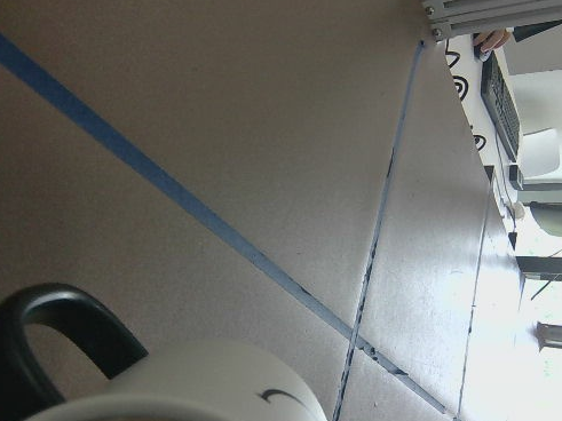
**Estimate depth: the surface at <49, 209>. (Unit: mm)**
I'd say 219 millimeters.

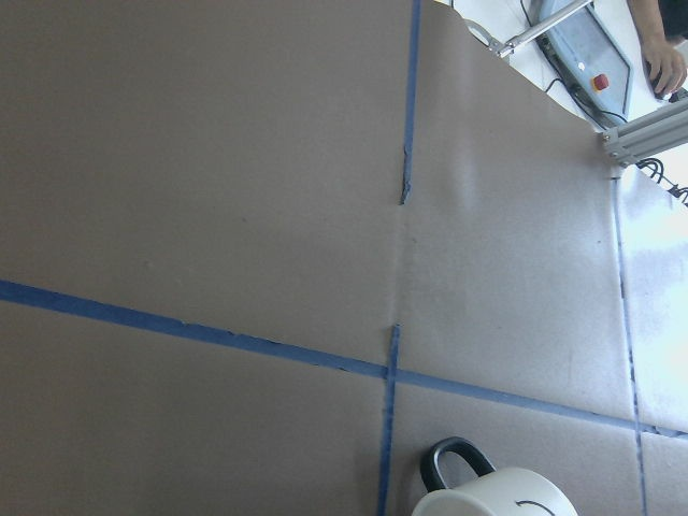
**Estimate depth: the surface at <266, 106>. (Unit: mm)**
I'd say 372 millimeters.

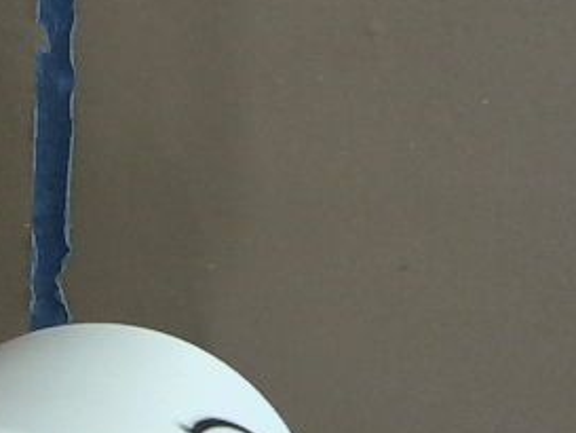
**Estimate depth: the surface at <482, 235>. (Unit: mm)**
I'd say 253 millimeters.

